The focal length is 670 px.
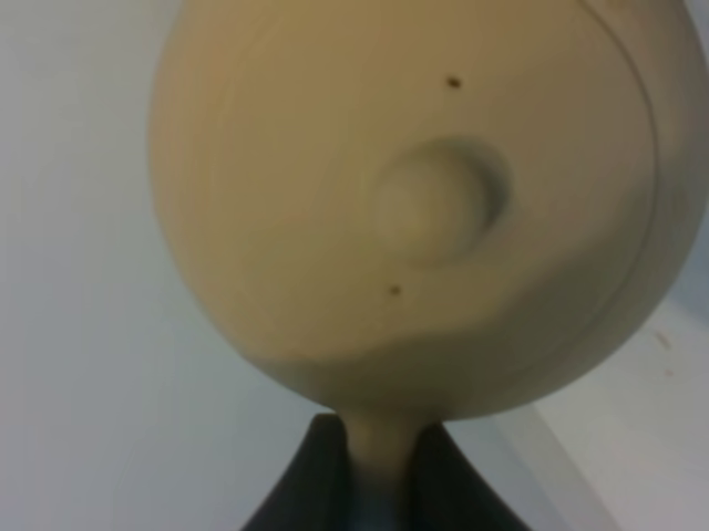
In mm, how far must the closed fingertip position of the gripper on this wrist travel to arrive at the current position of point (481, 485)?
32

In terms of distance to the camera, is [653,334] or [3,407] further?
[3,407]

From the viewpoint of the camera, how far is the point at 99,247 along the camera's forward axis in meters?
0.359

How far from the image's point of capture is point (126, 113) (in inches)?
14.48

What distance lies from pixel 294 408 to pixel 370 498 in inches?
10.47

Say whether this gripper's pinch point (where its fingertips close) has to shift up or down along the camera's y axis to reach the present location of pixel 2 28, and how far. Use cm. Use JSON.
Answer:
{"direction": "up", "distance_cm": 16.0}

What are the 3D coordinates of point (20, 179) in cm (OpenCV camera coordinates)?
(-17.9, -4.8, 35.7)

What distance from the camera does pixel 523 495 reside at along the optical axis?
15.16 inches

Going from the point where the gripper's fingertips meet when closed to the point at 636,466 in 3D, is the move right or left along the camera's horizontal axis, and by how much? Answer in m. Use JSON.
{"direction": "right", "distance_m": 0.112}

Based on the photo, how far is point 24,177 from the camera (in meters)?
0.358

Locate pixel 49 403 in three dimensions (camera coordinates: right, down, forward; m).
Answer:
(-0.163, 0.070, 0.356)

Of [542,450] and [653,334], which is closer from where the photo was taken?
[653,334]

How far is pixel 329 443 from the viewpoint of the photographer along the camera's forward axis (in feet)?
0.353

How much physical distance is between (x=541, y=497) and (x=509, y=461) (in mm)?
24

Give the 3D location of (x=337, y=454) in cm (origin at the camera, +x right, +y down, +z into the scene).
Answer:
(-0.4, 2.8, 10.4)

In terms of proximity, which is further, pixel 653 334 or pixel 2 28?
pixel 2 28

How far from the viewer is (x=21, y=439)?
35.6 cm

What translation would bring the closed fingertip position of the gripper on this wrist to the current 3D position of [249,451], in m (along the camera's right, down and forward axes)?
(-0.062, 0.067, 0.235)

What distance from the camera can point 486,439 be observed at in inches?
15.18

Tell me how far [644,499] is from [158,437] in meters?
0.238

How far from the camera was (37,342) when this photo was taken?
0.355m

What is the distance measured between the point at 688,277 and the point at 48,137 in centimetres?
31.6

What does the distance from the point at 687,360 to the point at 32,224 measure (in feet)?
1.033

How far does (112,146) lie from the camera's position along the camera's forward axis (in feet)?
1.195

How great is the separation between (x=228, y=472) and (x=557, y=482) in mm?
172
